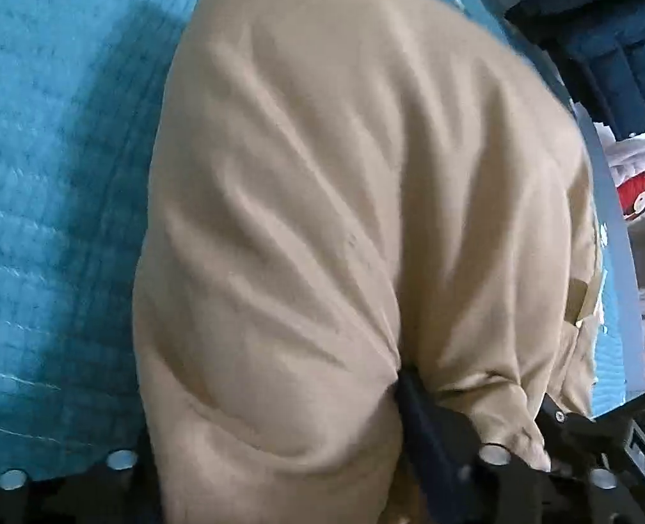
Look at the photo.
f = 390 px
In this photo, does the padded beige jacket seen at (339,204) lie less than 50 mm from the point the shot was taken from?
no
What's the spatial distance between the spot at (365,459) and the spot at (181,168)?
Close to 85 mm.
